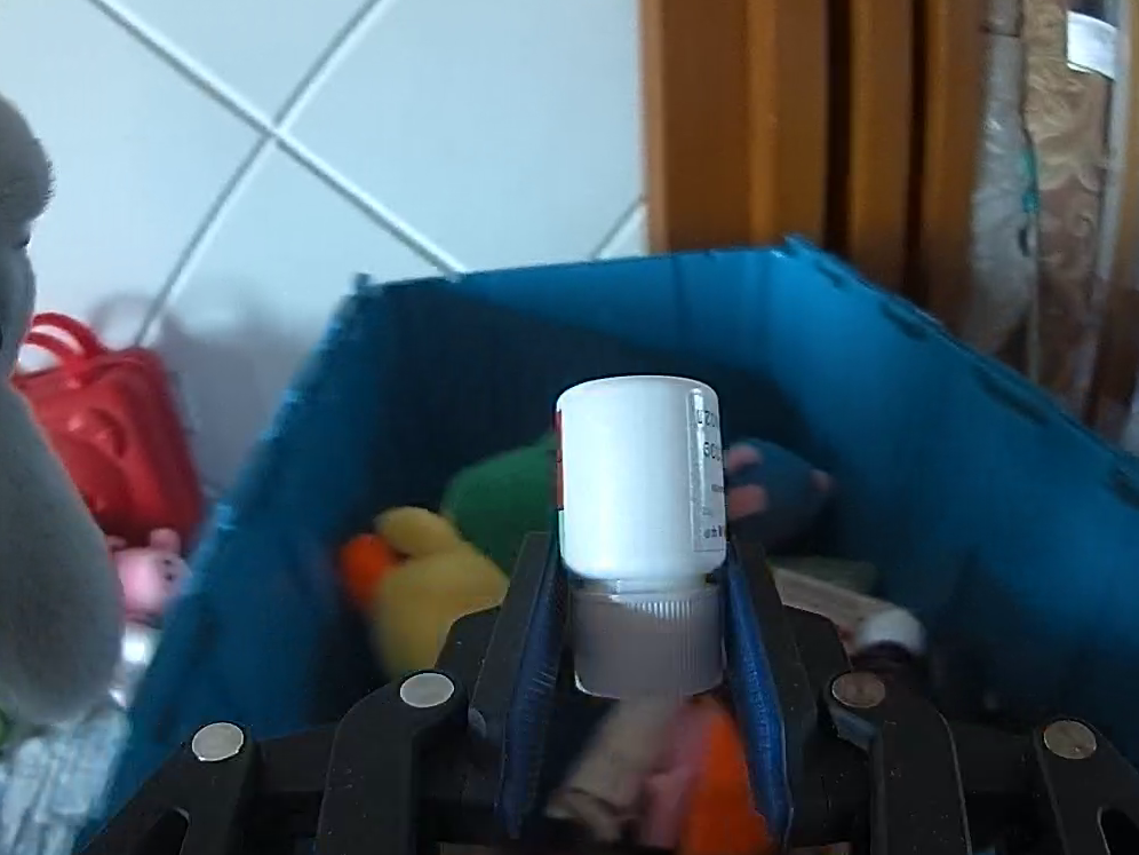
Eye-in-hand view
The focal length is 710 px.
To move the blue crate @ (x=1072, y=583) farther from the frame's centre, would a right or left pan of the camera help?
Left
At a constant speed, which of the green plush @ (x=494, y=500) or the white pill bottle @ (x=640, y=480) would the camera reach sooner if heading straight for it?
The white pill bottle
